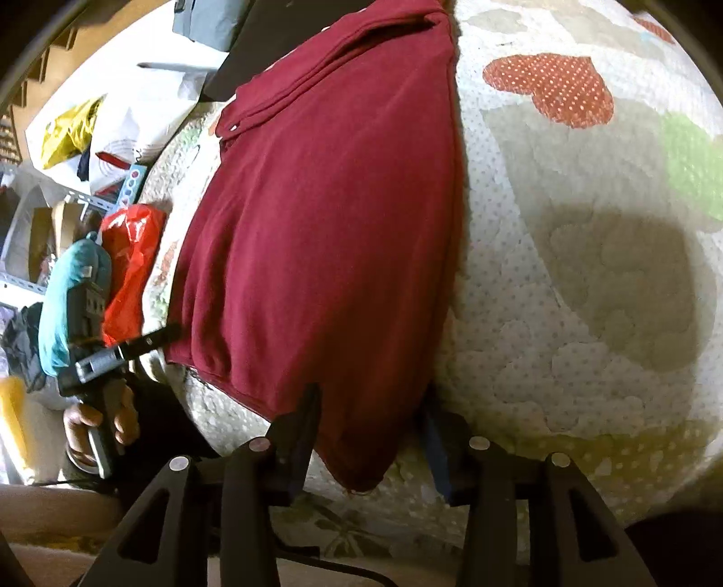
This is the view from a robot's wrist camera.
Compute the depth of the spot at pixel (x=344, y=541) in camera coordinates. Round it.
around 9 inches

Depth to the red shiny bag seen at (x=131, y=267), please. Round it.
around 17 inches

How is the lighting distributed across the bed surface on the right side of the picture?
The lighting is uneven, with a bright upper area and a dark shadow falling across the lower part.

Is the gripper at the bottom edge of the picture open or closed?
The gripper is open, with its two black jaws spread apart.

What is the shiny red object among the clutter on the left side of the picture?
It appears to be a shiny red plastic bag.

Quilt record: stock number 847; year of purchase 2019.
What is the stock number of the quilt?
The stock number of the quilt is 847.

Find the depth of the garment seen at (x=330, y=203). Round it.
around 6 inches

